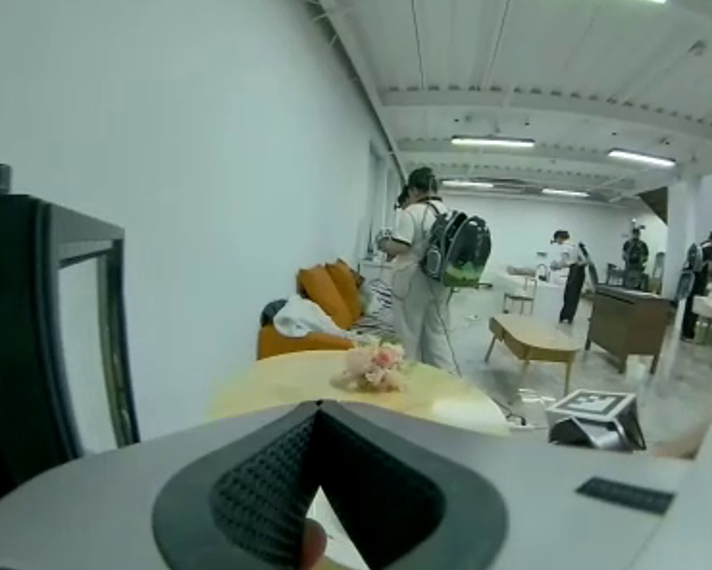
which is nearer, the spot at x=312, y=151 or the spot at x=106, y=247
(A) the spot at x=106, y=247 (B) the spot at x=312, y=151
(A) the spot at x=106, y=247
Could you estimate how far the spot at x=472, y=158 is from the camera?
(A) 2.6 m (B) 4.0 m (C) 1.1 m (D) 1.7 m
(B) 4.0 m
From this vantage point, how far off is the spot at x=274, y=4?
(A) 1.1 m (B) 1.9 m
(A) 1.1 m
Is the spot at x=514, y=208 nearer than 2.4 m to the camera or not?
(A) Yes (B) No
(B) No
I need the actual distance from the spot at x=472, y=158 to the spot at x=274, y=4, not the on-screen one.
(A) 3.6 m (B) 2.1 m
(A) 3.6 m
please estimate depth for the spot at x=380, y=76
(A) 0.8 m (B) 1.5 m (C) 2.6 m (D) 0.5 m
(C) 2.6 m
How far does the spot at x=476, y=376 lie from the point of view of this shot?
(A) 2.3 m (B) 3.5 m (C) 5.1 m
(A) 2.3 m
